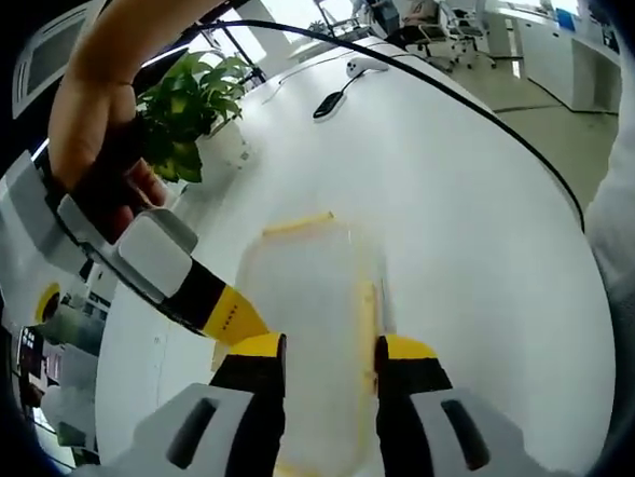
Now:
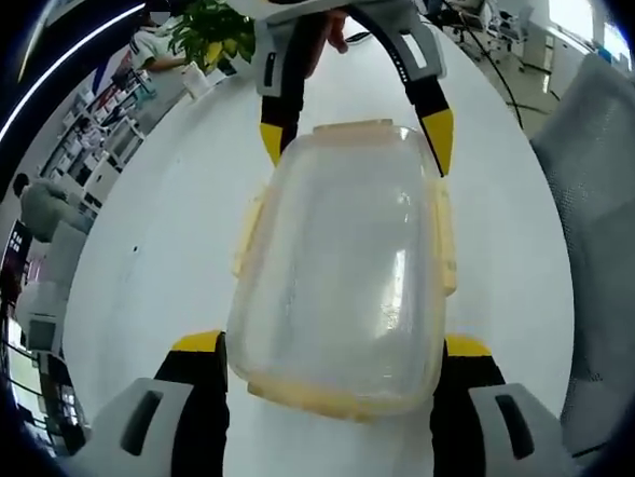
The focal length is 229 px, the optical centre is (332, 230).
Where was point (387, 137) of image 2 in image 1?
moved
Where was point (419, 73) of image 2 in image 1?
moved
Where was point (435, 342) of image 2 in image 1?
moved
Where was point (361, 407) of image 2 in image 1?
moved
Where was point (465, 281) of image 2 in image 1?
out of view
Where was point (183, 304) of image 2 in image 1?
out of view
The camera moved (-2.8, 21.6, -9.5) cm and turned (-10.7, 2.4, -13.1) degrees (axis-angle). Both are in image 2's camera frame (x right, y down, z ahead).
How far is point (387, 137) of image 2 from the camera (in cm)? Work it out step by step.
Match in image 1: it moved, so can't triangulate
Depth ≈ 14.3 cm
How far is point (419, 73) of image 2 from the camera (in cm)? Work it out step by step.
Match in image 1: it moved, so can't triangulate
Depth ≈ 10.4 cm
